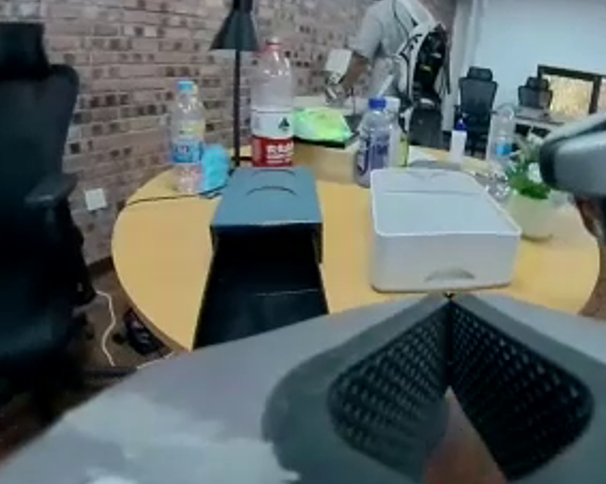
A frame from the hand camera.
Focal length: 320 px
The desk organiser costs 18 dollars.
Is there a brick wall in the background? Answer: Yes, there is a brick wall in the background.
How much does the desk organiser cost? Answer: 18 dollars
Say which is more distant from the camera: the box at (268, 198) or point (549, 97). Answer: Point (549, 97)
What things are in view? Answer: Table, bottles, boxes, lamp, plant, chairs, a person
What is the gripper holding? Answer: Nothing that can be seen
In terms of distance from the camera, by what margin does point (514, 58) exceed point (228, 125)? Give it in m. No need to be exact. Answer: 1.0 metres
